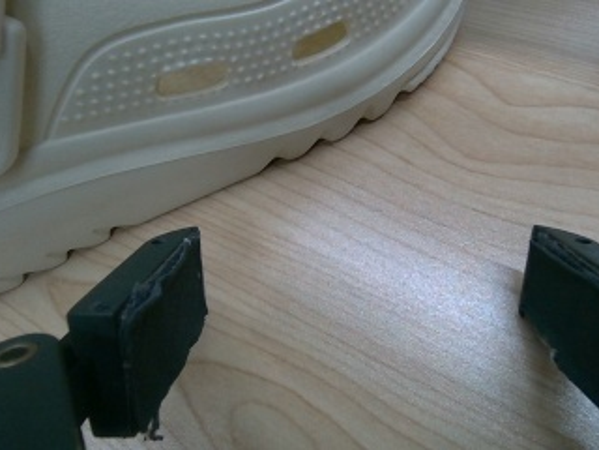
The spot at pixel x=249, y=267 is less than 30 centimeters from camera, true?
Yep

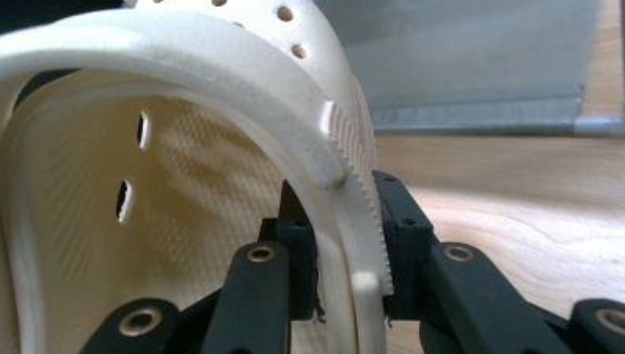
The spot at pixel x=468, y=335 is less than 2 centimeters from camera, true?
Nope

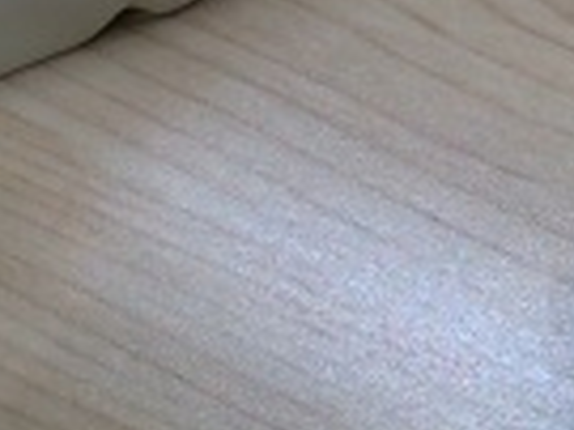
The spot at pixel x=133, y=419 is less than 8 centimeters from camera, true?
Nope

